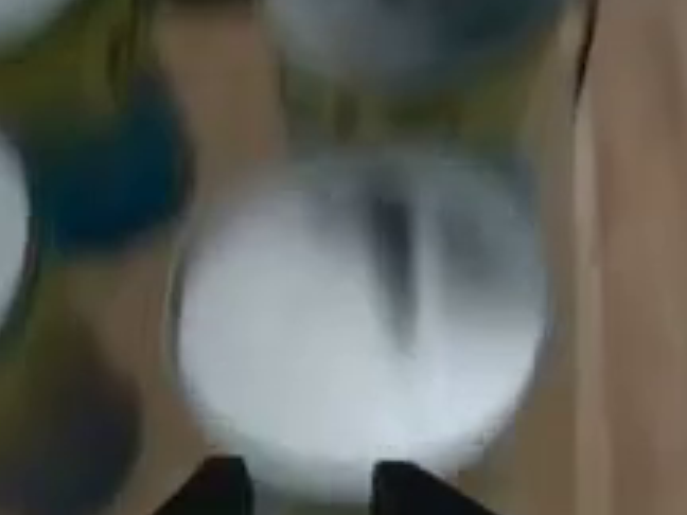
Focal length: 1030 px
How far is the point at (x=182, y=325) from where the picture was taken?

18.7cm

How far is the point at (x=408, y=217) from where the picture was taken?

19.0cm

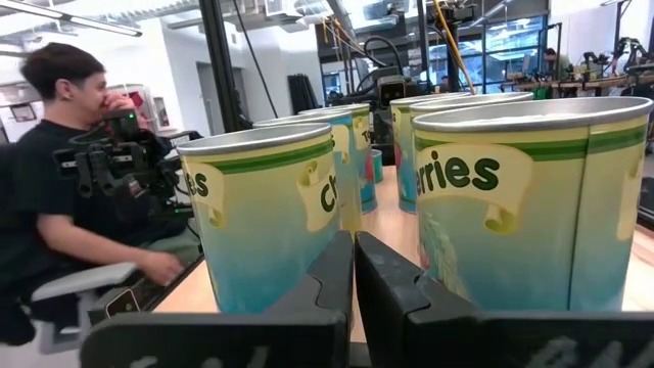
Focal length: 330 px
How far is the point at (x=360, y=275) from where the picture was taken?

9.1cm

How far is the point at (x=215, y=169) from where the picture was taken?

12.2cm

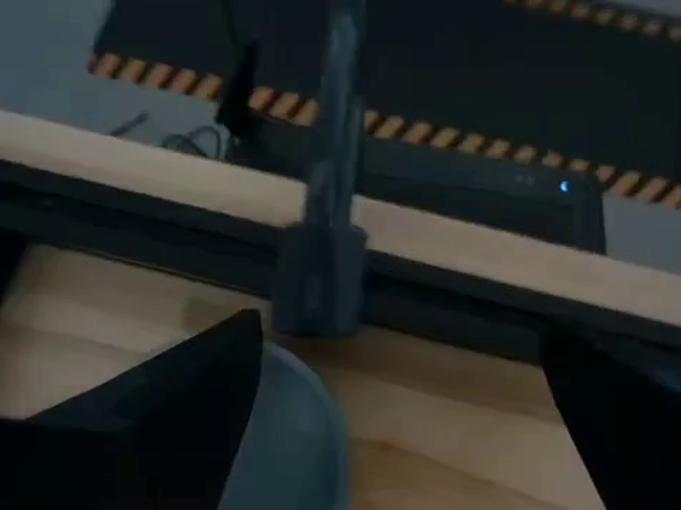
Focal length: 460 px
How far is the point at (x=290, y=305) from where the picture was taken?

12.2cm

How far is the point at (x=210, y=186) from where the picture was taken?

15.2cm

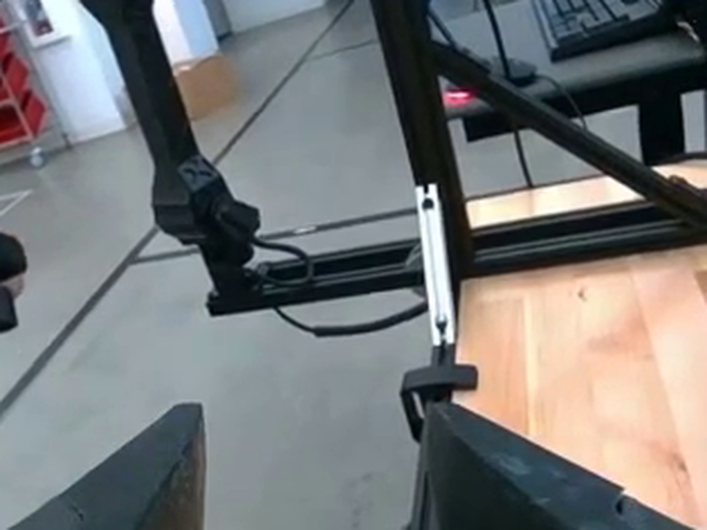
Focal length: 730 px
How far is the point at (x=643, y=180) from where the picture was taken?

67.9cm

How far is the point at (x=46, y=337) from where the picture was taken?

290.6cm

